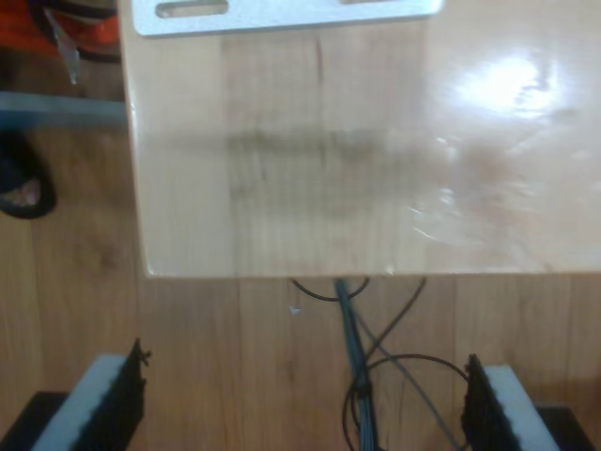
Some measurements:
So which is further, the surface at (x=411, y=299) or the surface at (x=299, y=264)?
The surface at (x=411, y=299)
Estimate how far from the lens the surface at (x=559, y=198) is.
25.0 cm
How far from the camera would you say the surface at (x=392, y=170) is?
25.6 cm
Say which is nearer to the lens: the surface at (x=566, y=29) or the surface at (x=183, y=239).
The surface at (x=566, y=29)
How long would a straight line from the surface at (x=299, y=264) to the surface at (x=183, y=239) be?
5.6 cm
